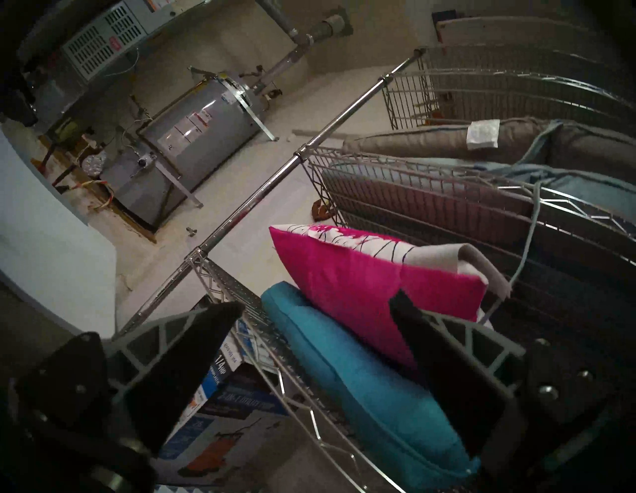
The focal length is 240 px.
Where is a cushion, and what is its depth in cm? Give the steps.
Pixel: (349, 271)
Edge pixels: (377, 350), (392, 238)
Span in the image = sqrt((392 - 377)^2 + (350 - 238)^2) = 113 px
Real span: about 14.8 cm
Depth = focal length * real span / span in the image = 240 * 14.8 / 113 = 31.4 cm
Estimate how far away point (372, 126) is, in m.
1.53
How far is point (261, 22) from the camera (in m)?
2.19
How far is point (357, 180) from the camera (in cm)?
54.5
